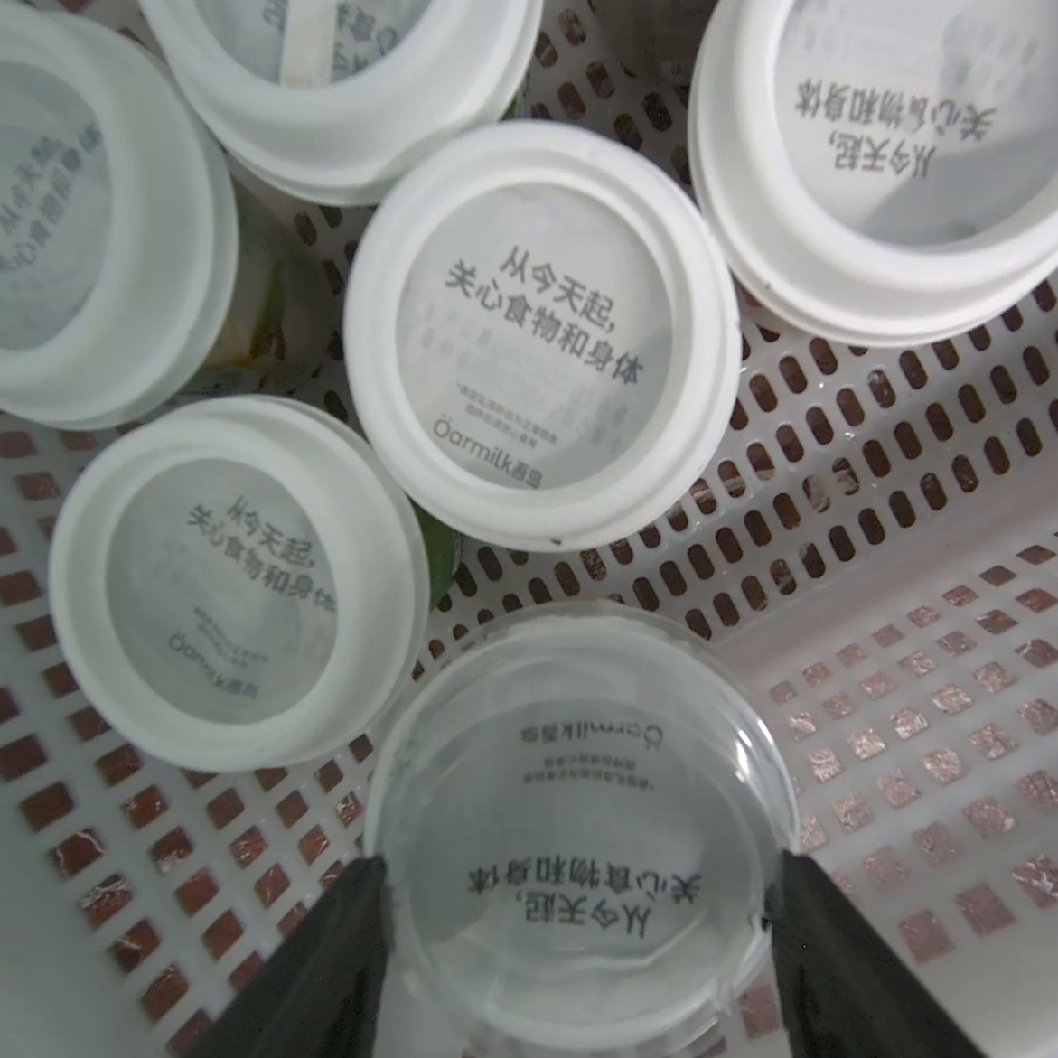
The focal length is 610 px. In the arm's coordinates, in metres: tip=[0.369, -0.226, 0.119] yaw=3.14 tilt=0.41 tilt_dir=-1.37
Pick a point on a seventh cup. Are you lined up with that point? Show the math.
Seventh cup: at (585, 821)
Spot straight below the gripper: (577, 880)
Offset right in the image ≈ 0.001 m
Offset up in the image ≈ 0.012 m
Image right, in the arm's axes = (cos(yaw), sin(yaw)) = (cos(3.14), sin(3.14)) = (-1.000, 0.002)
Image up, in the arm's axes = (-sin(yaw), cos(yaw)) = (-0.002, -1.000)
Move = offset right * image right + offset up * image up = 0.001 * (-1.000, 0.002) + 0.012 * (-0.002, -1.000) = (-0.001, -0.012) m
Target = tip + move = (0.369, -0.226) + (-0.001, -0.012) = (0.368, -0.238) m
Distance to move = sqrt((-0.001)^2 + (-0.012)^2) = 0.012 m
Lined up (within 0.02 m)? 0.012 < 0.02, so yes
